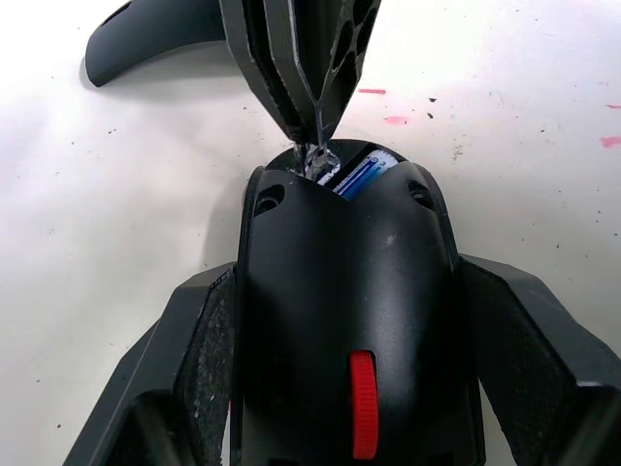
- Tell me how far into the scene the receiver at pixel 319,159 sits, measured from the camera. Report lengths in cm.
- About 10.6 cm.
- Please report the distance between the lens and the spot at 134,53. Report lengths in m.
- It's roughly 0.165 m from the lens.
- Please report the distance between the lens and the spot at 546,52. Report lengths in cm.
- Roughly 17.0 cm.
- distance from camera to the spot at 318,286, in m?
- Its depth is about 0.087 m.
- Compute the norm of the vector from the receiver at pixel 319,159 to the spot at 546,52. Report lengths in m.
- My estimate is 0.136 m.
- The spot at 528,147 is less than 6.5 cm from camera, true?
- no
